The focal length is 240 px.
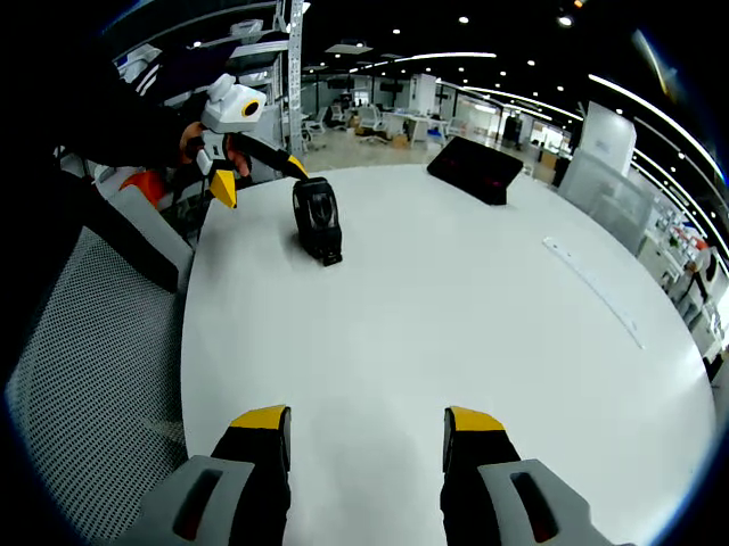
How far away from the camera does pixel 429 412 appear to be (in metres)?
0.163

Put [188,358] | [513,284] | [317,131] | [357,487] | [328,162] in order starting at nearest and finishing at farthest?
[357,487] → [188,358] → [513,284] → [328,162] → [317,131]

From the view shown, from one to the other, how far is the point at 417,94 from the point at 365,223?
5.664 m

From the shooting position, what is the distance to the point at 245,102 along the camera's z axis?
0.656 feet

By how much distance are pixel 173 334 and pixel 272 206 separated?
290 millimetres

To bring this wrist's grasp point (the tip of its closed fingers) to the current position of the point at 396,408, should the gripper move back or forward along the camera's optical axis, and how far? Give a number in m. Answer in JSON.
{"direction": "forward", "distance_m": 0.040}

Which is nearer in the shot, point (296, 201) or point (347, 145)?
point (296, 201)

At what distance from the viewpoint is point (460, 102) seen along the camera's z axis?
399.4cm

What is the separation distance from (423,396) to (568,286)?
29.4 cm

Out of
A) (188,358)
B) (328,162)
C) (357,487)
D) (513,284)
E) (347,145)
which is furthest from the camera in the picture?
(347,145)

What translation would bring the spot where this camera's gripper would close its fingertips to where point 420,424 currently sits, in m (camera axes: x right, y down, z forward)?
(0.036, 0.038, 0.030)

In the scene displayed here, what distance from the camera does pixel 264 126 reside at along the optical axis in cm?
97.8

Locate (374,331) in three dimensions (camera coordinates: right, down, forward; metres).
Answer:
(0.006, 0.038, 0.218)

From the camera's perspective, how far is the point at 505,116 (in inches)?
151.55

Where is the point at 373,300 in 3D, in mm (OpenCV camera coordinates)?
(6, 11, 245)

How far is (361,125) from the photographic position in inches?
154.74

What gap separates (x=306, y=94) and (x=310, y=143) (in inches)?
73.61

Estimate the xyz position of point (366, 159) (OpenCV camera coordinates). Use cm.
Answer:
(-1.6, -179.3, 298.4)

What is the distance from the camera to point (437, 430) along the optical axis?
152 millimetres

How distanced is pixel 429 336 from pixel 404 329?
0.024 metres

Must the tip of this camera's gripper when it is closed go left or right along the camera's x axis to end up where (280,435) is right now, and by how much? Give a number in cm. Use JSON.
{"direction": "left", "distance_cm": 3.8}

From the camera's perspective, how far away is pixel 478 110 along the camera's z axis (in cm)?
398.8

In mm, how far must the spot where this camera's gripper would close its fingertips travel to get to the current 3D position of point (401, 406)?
54

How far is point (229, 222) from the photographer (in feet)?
1.221

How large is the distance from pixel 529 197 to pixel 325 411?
0.699m

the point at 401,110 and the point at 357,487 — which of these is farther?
the point at 401,110

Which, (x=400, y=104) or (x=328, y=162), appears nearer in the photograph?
(x=328, y=162)
